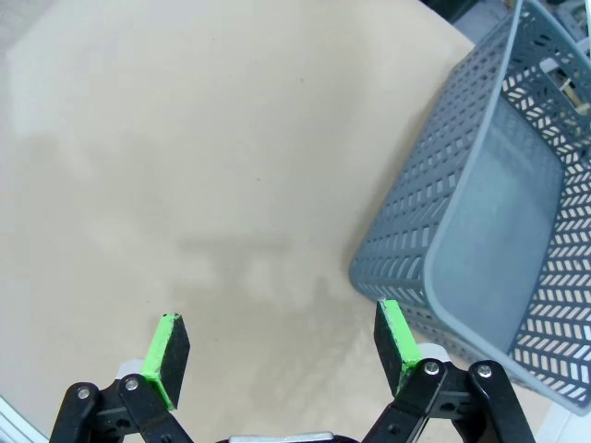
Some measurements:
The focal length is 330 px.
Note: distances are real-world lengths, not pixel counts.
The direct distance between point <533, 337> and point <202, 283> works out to 31.4 cm.
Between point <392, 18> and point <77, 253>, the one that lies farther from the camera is point <392, 18>.
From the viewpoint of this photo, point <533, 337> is 26.4 cm away.
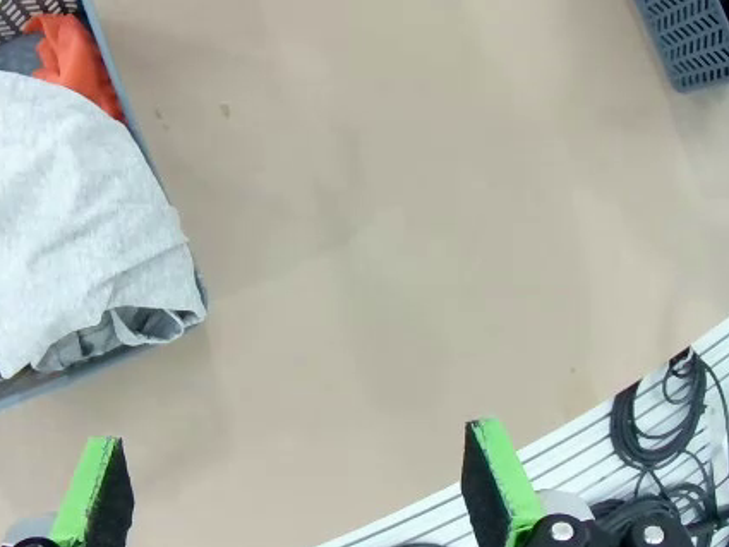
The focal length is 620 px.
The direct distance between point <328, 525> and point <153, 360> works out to 23.0 cm.
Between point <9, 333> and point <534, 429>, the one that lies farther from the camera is point <534, 429>.
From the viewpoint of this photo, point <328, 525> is 56.5 cm away.
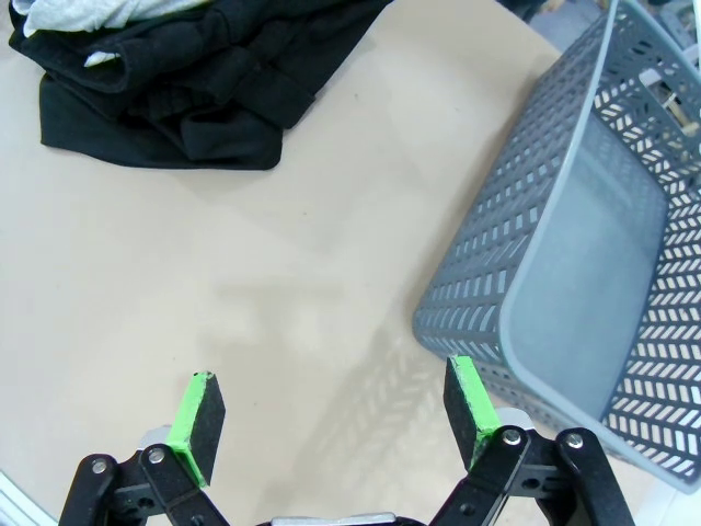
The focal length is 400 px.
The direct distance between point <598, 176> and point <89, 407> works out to 44.7 cm.
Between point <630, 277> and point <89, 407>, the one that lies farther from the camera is point <630, 277>.
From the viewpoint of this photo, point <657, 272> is 30.8 cm away.
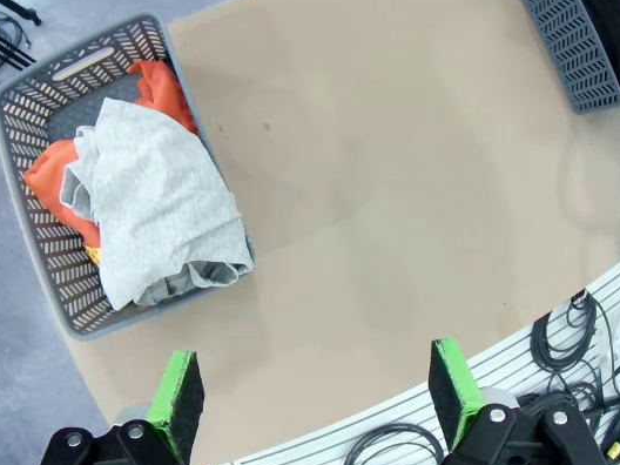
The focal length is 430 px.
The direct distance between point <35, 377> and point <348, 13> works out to 165.3 cm.
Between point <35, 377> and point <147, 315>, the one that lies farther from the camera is point <35, 377>.
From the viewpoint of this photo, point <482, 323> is 57.5 cm away.
